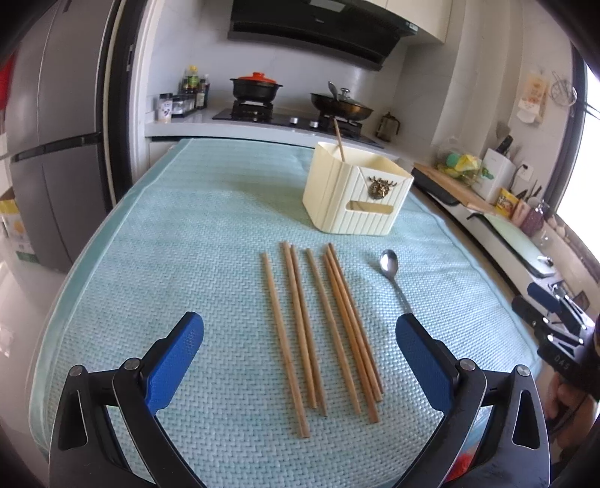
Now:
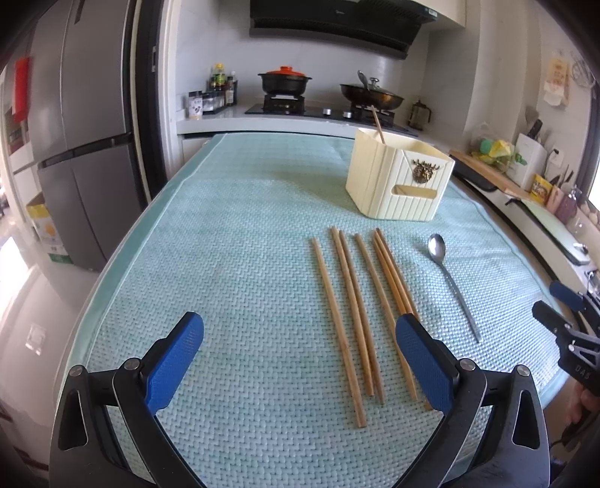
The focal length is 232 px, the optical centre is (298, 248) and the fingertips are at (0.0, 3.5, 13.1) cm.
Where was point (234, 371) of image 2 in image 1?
[185, 381]
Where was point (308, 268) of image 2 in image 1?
[257, 283]
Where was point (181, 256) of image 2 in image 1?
[138, 267]
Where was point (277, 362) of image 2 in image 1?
[224, 374]
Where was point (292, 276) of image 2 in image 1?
[241, 290]
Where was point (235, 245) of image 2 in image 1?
[189, 257]
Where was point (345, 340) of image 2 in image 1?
[289, 355]
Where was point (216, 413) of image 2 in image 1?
[170, 420]
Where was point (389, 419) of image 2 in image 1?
[333, 431]
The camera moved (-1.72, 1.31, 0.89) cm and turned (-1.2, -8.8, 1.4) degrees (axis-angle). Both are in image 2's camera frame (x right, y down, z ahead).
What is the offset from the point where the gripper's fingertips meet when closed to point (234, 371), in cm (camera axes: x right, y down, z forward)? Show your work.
In image 1: (185, 381)
Lens distortion: too large to triangulate
Estimated depth ≈ 16.7 cm
Right of the camera ≈ -5.2 cm
Down from the camera ≈ 10.1 cm
Offset = (right, down, depth) - fingertips = (-5.2, 10.1, 16.7) - (0.0, 3.5, 13.1) = (-5.2, 6.6, 3.6) cm
Is that point where the fingertips would close? no
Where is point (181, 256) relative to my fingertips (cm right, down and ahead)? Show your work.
In image 1: (138, 267)
Lens distortion: too large to triangulate
Estimated depth ≈ 26.4 cm
Right of the camera ≈ -14.6 cm
Down from the camera ≈ 1.0 cm
Offset = (right, down, depth) - fingertips = (-14.6, 1.0, 26.4) - (0.0, 3.5, 13.1) = (-14.6, -2.5, 13.3) cm
Is that point where the fingertips would close? no
